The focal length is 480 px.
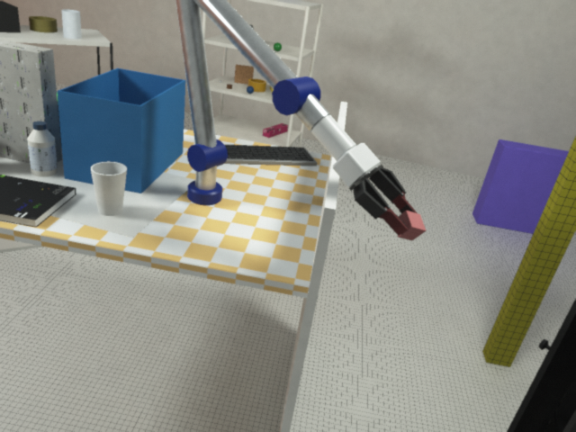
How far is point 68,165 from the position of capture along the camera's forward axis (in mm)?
1187

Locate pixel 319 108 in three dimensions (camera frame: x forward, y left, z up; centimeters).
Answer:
(90.7, -6.0, 20.1)

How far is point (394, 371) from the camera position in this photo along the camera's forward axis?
6.208 feet

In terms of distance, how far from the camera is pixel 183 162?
140.1 centimetres

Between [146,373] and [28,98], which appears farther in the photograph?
[146,373]

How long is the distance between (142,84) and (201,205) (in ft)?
1.464

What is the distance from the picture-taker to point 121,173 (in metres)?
1.039

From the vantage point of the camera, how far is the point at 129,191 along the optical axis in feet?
3.920

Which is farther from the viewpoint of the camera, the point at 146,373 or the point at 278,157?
the point at 146,373

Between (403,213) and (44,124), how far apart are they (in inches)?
34.13

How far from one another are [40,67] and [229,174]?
0.530 meters

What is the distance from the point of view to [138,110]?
1.097 metres

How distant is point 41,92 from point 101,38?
1052 mm

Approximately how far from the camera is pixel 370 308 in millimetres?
2226

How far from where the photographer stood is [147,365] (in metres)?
1.744

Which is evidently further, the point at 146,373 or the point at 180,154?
the point at 146,373

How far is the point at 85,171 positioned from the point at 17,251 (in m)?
1.316

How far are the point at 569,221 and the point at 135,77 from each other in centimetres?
150.1

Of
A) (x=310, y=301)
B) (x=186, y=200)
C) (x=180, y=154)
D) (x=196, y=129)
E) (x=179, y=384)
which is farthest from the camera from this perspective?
(x=179, y=384)

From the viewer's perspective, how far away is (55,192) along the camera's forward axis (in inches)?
43.45

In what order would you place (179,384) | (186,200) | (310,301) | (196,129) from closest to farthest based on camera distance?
(310,301), (196,129), (186,200), (179,384)

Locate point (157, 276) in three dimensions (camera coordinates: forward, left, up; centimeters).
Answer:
(221.4, 59.4, -27.8)

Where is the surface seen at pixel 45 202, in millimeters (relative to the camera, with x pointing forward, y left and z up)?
(1055, 528, 28)
